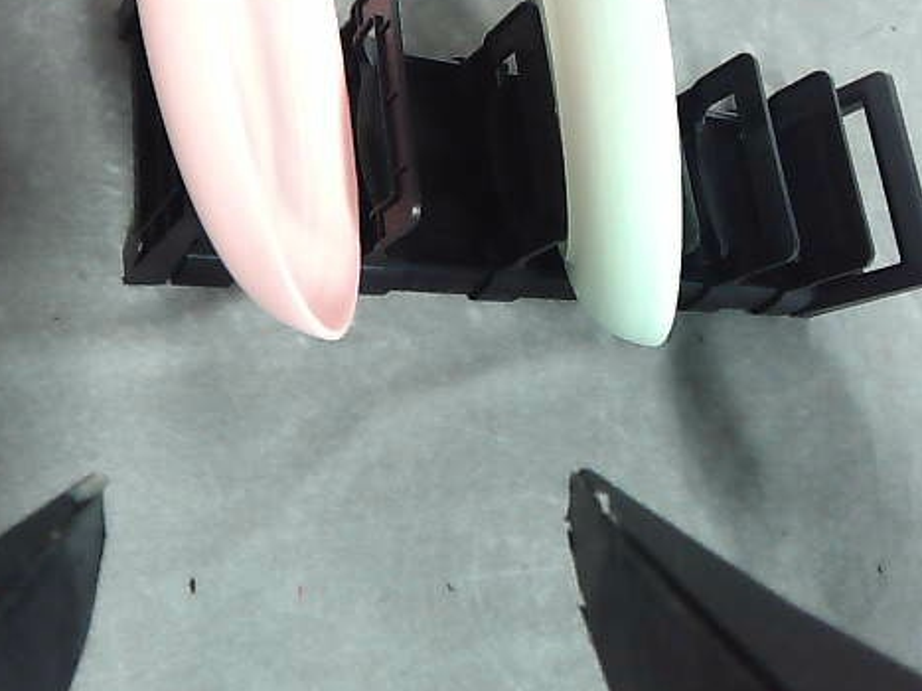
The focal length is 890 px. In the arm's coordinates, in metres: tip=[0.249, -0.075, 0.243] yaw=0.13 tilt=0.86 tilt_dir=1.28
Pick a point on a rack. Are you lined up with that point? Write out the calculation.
Rack: at (522, 188)
Where the gripper would land if lowered vertically: (68, 606)
Offset right in the picture ~ 0.168 m
Offset up in the picture ~ 0.177 m
Picture right, in the arm's axes = (cos(yaw), sin(yaw)) = (cos(0.13), sin(0.13)) = (0.992, 0.130)
Picture up, in the arm's axes = (-sin(yaw), cos(yaw)) = (-0.130, 0.992)
Move = offset right * picture right + offset up * picture up = 0.168 * (0.992, 0.130) + 0.177 * (-0.130, 0.992) = (0.144, 0.197) m
New position = tip + move = (0.249, -0.075) + (0.144, 0.197) = (0.393, 0.122) m
Length of the move = sqrt(0.144**2 + 0.197**2) = 0.244 m
Lined up (within 0.02 m)? 0.244 >= 0.02, so no
